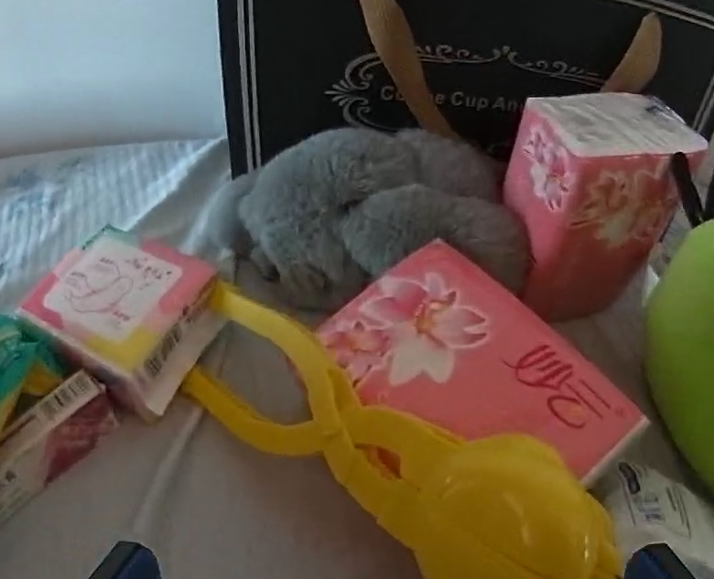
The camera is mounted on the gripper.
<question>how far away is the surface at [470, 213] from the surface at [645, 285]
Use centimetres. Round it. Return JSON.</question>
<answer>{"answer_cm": 15}</answer>
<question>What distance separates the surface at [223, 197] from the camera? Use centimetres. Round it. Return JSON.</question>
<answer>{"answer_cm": 32}</answer>
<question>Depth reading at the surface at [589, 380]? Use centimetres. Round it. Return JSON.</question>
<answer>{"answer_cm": 20}</answer>
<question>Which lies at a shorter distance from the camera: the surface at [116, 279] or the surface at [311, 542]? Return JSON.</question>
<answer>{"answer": "surface at [311, 542]"}</answer>
